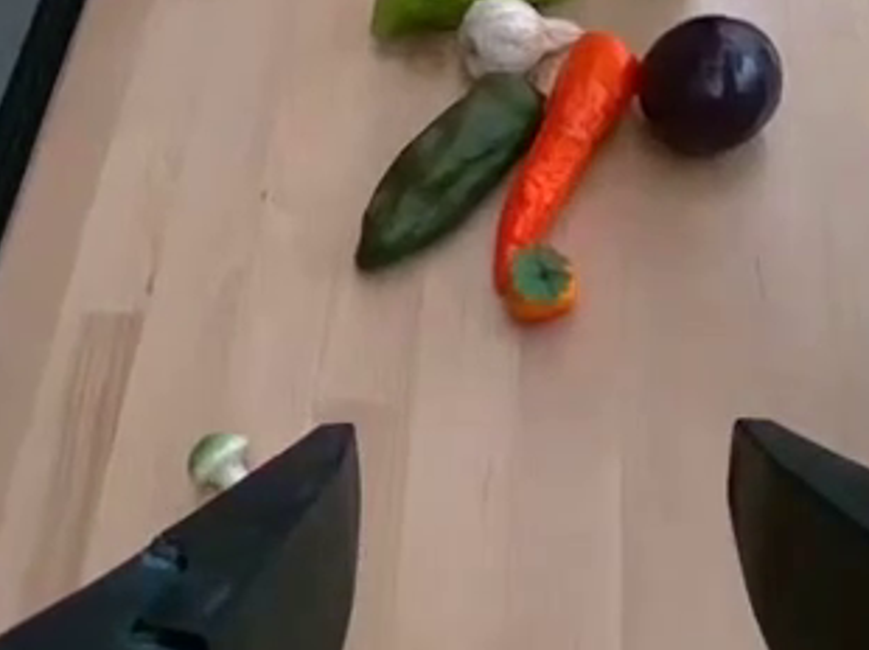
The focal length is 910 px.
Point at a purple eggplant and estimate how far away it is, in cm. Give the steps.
Position in the image: (710, 91)
Endpoints: (640, 86), (780, 86)
Apparent span = 780 - 640 = 140 px
Real span ≈ 6.7 cm
Distance from the camera = focal length · real span / apparent span = 910 · 6.7 / 140 = 43.5 cm
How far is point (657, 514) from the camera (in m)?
0.388
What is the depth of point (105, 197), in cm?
50.1
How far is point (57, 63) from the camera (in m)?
0.555
